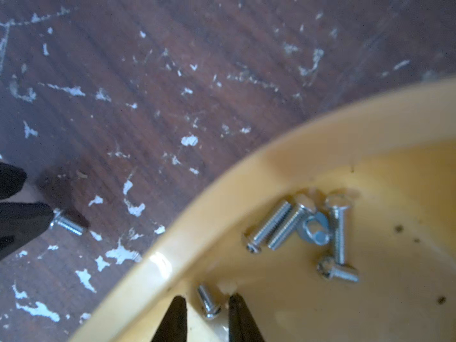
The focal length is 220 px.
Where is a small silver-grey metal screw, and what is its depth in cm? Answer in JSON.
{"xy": [258, 235], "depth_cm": 8.8}
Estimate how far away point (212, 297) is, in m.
0.100
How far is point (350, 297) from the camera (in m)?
0.085
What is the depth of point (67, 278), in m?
0.123
